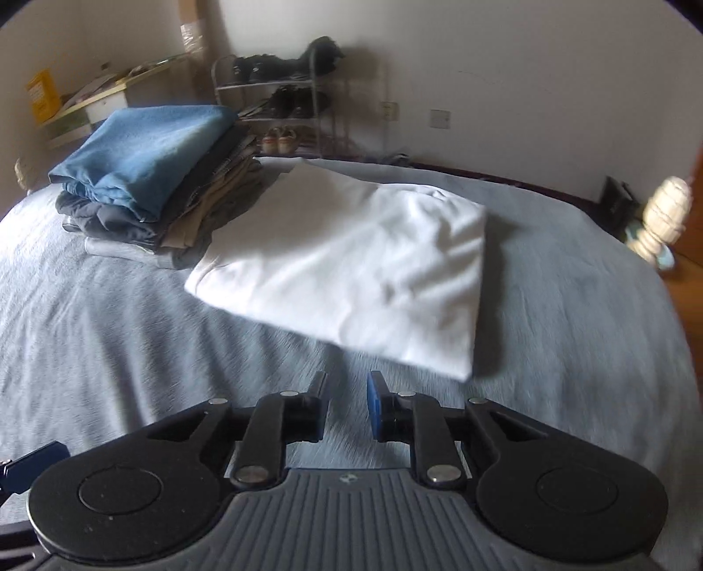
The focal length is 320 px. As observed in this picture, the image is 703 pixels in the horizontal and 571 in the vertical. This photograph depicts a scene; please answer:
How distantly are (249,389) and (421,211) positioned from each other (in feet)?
0.898

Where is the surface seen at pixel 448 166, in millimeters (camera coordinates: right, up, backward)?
(439, 616, -1359)

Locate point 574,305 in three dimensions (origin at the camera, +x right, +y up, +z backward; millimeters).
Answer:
(254, -4, -314)

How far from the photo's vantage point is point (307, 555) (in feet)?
0.125

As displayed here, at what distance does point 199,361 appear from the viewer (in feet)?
0.941

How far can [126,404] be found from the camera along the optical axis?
0.848 ft

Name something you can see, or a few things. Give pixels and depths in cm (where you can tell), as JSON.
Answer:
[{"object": "grey bed cover", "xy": [110, 343], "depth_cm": 29.9}, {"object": "metal shoe rack", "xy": [316, 101], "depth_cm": 107.9}, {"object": "folded white garment", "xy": [352, 268], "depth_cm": 31.7}, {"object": "pale desk", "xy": [88, 110]}, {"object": "wooden floor", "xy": [690, 281]}]

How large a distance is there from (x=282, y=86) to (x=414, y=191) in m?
1.067

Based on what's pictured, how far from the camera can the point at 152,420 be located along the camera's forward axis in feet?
0.822

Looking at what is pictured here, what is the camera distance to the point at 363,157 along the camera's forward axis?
4.629 feet

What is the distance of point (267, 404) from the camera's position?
8.4cm

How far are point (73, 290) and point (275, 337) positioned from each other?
34.3 centimetres

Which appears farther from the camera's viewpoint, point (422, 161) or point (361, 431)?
point (422, 161)

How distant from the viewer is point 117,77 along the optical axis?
929 millimetres

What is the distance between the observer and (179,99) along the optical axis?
1.132 meters

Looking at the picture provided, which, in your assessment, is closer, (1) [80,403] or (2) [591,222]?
(1) [80,403]

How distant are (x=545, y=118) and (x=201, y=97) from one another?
1.531m

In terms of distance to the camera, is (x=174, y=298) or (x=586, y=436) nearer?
(x=586, y=436)
